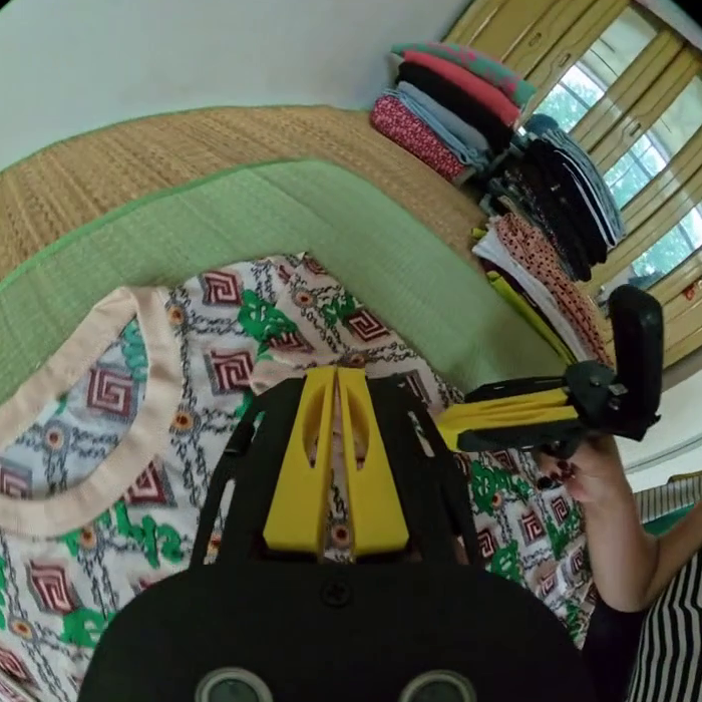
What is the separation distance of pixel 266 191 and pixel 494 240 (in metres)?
0.515

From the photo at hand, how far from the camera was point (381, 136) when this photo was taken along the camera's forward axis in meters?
0.853

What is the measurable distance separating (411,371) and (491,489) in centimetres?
18.6

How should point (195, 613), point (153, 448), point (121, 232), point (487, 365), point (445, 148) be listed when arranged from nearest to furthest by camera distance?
point (195, 613) → point (153, 448) → point (121, 232) → point (487, 365) → point (445, 148)

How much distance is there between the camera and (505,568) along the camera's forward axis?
254 mm

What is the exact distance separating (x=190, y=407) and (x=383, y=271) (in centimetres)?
32.3

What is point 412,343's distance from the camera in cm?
37.2

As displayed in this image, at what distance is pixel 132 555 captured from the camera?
0.134 meters

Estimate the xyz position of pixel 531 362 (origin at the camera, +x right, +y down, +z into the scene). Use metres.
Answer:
(0.357, 0.015, 0.496)

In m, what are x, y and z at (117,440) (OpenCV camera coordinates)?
(-0.190, 0.068, 0.172)

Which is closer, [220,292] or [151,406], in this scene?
[151,406]

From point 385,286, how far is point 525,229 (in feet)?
1.559

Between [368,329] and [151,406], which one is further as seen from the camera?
[368,329]

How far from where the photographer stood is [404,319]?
1.267 ft

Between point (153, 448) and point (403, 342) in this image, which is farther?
point (403, 342)

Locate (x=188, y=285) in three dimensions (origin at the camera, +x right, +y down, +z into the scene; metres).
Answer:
(-0.172, -0.074, 0.268)

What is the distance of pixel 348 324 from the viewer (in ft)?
1.099

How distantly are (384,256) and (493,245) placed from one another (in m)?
0.327

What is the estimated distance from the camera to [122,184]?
0.955 ft

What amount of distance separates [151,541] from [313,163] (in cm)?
64.2

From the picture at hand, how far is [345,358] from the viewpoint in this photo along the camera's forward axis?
30.5 centimetres

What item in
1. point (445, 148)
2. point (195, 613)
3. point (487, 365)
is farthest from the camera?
point (445, 148)

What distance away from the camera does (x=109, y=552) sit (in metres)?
0.126
